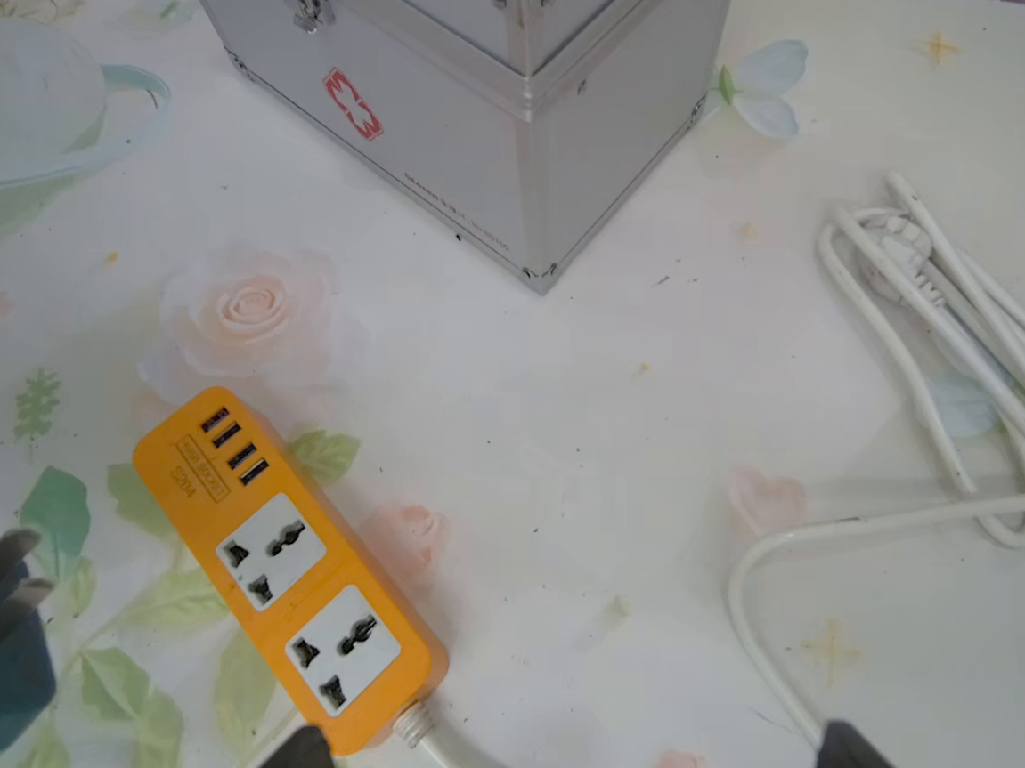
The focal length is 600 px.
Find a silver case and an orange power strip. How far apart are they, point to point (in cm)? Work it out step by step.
Silver case: at (524, 155), depth ~ 24.4 cm
Orange power strip: at (352, 652), depth ~ 23.2 cm
Difference in the image plane ~ 19.6 cm
Depth difference = 24.4 - 23.2 = 1.2 cm
Straight-line distance = sqrt(difference in the image plane**2 + depth difference**2) = sqrt(19.6**2 + 1.2**2) = 19.6 cm
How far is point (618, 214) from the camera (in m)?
0.34
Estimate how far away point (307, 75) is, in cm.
32.5
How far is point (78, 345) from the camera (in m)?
0.31
